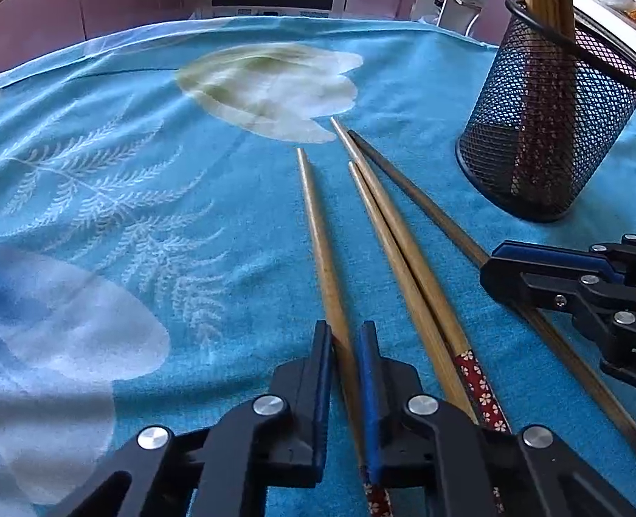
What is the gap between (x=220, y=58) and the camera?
23.6 cm

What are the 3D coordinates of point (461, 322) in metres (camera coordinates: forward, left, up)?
(0.142, -0.057, -0.026)

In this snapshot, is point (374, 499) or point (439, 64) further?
point (439, 64)

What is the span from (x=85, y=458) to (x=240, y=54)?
0.261 meters

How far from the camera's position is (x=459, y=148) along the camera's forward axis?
7.99 inches

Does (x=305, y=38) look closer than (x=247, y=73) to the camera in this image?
No

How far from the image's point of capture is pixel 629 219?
0.194 metres

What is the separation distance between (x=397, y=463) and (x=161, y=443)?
49mm

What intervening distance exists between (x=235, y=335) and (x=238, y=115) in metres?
0.131

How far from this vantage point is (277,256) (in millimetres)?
151

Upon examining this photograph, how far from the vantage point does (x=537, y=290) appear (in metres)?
0.121

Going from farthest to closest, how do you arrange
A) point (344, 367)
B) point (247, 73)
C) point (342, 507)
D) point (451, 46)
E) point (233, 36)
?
point (451, 46), point (233, 36), point (247, 73), point (344, 367), point (342, 507)

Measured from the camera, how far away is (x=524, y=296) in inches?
5.17

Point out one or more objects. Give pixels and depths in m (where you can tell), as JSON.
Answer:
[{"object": "blue floral tablecloth", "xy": [95, 163], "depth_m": 0.169}, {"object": "black mesh holder", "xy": [551, 120]}]

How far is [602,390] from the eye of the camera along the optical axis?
12.3 cm

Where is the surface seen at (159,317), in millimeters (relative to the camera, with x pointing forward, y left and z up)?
(130, 59, -22)

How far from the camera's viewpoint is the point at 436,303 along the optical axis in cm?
14.2

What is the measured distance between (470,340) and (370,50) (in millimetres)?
240
